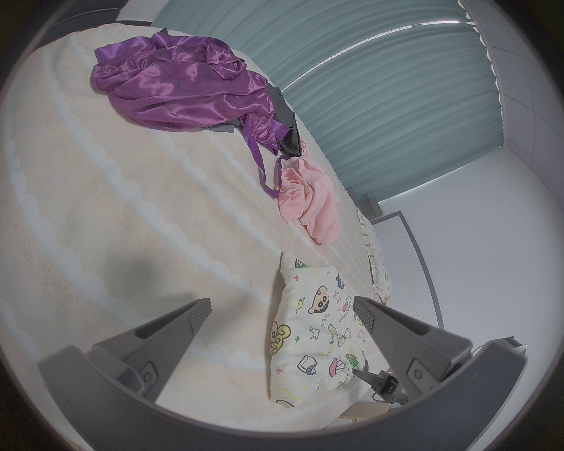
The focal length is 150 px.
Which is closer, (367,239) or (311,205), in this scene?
(311,205)

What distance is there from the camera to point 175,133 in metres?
0.152

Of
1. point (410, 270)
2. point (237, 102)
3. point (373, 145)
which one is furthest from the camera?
point (373, 145)

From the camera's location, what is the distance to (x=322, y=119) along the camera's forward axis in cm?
119.2

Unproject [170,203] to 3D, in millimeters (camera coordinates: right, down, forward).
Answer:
(-108, -22, 129)

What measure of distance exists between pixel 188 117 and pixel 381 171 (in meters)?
1.854

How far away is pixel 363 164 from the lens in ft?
4.750

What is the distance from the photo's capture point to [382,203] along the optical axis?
1.674m

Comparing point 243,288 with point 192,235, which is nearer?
point 192,235

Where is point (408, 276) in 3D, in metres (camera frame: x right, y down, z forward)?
(1.093, 0.432, 1.028)

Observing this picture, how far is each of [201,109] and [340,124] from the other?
1.448 metres

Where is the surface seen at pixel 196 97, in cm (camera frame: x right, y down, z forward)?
(-10.7, -16.3, 14.2)

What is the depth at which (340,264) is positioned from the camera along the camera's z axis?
454 mm

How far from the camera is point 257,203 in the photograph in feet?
0.788

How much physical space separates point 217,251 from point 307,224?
0.742ft

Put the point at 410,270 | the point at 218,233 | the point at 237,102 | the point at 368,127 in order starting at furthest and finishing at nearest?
the point at 368,127 > the point at 410,270 > the point at 237,102 > the point at 218,233

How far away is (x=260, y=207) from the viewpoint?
9.53 inches

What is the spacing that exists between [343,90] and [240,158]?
1391mm

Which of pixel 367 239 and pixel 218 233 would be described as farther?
pixel 367 239

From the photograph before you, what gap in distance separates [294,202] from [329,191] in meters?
0.089

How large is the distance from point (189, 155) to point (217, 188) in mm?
56

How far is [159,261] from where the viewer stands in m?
0.105

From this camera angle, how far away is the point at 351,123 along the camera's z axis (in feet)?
3.812
